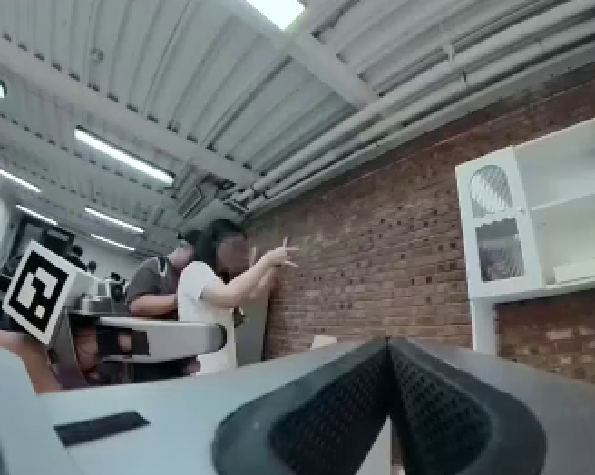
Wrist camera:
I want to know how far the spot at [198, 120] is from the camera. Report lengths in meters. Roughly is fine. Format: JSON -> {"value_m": 2.8}
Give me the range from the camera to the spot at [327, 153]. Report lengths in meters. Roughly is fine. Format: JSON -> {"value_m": 2.3}
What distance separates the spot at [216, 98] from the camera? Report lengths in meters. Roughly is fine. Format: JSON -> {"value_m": 2.4}
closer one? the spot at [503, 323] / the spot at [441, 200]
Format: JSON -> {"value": "spot at [503, 323]"}
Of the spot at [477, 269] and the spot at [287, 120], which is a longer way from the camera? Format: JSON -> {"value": "spot at [287, 120]"}
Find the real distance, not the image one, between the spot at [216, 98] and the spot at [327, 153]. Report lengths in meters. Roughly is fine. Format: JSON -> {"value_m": 1.2}
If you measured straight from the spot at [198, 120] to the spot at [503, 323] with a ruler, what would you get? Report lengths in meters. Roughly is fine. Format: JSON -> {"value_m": 3.1}
